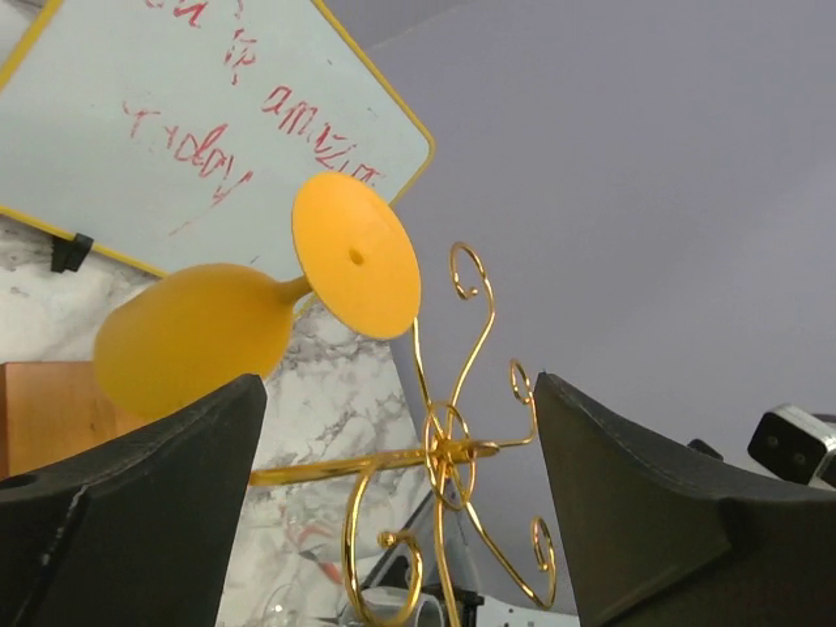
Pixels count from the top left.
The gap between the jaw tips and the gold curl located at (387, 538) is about 3 in.
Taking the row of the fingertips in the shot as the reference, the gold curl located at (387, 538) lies below it.
